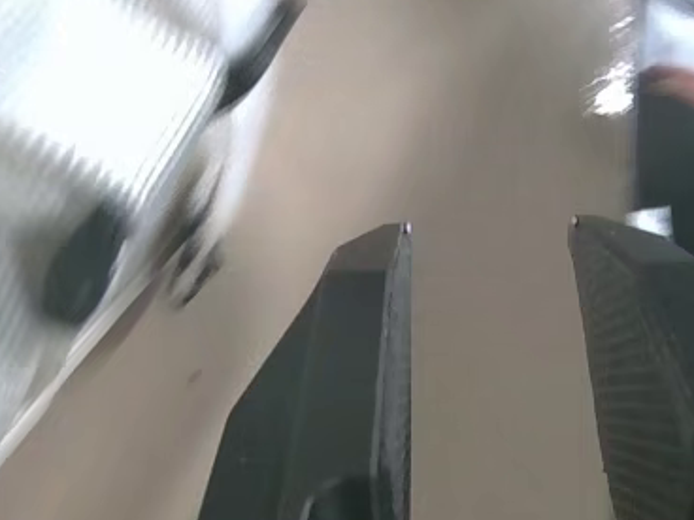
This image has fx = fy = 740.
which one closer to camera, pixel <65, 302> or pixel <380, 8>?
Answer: pixel <65, 302>
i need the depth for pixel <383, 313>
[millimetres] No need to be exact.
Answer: 73
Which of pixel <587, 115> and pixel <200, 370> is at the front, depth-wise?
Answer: pixel <200, 370>
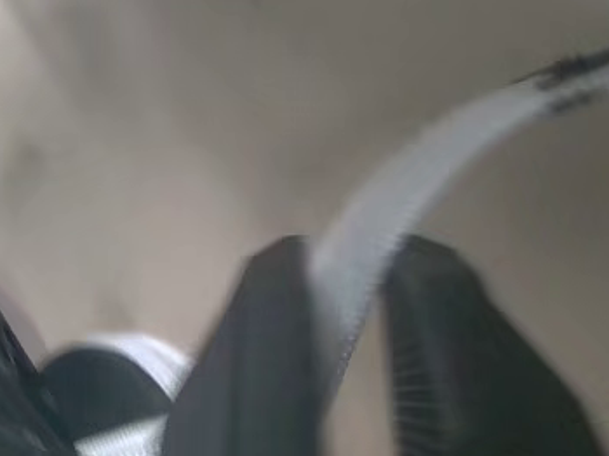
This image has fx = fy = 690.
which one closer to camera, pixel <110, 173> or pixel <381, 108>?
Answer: pixel <381, 108>
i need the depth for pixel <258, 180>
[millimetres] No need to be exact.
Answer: 154
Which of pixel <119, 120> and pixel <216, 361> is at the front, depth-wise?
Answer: pixel <216, 361>
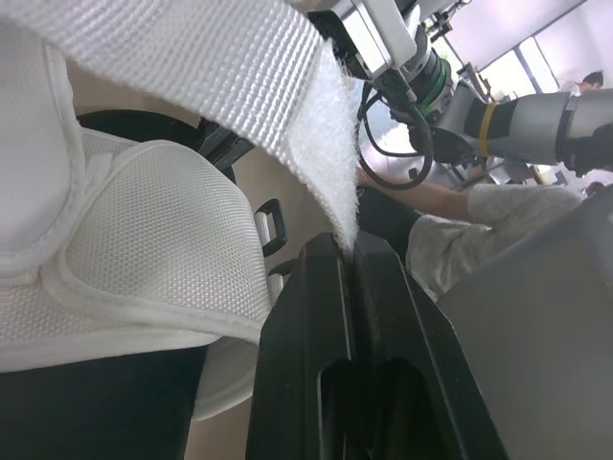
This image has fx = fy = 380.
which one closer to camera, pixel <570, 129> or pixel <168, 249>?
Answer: pixel <168, 249>
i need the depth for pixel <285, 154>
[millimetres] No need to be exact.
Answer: 72
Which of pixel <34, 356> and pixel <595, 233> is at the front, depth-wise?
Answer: pixel <34, 356>
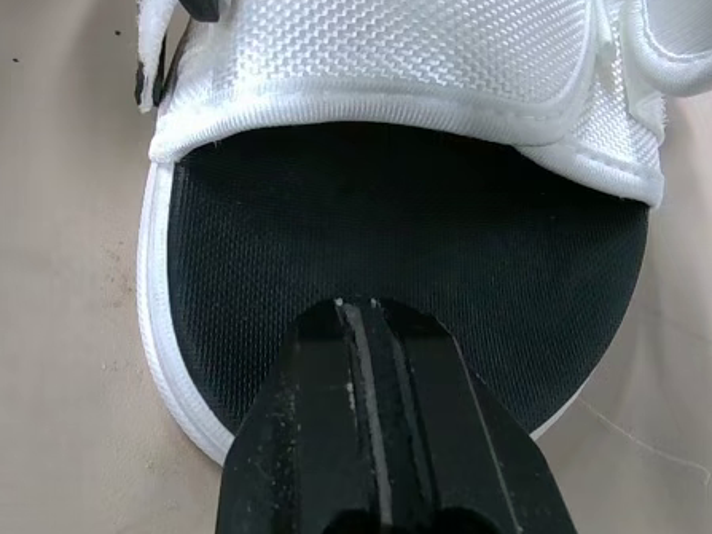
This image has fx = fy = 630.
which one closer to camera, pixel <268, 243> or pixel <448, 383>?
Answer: pixel <448, 383>
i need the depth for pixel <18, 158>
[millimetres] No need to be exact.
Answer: 108
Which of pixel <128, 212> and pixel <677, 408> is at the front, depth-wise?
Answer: pixel <128, 212>
